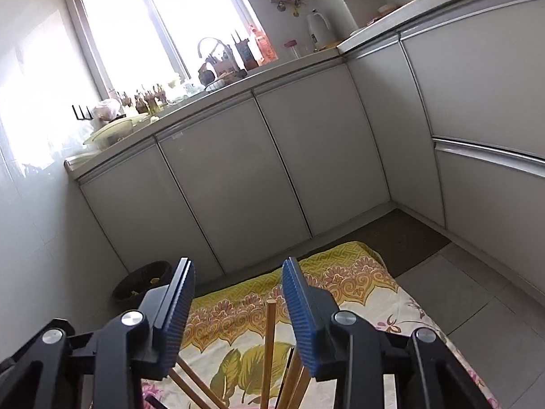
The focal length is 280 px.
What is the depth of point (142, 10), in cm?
145.9
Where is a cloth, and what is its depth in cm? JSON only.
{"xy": [356, 278], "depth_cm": 46.9}
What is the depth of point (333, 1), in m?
1.156
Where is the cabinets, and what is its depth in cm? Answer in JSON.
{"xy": [245, 170], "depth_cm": 106.1}
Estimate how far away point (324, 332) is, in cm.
7.1
